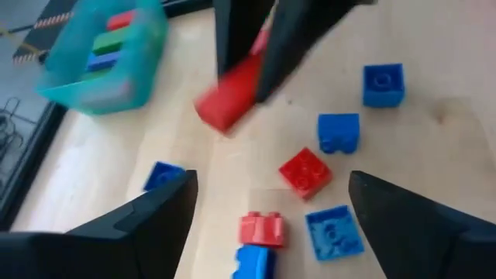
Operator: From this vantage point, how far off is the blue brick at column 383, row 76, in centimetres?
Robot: 22.0
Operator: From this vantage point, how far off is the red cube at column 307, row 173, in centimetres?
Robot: 20.2
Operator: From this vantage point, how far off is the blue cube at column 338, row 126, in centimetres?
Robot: 20.0
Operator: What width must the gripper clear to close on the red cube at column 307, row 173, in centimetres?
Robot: 3.0
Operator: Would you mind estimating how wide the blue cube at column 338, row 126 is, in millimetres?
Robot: 31
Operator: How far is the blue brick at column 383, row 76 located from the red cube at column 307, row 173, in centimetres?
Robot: 11.1
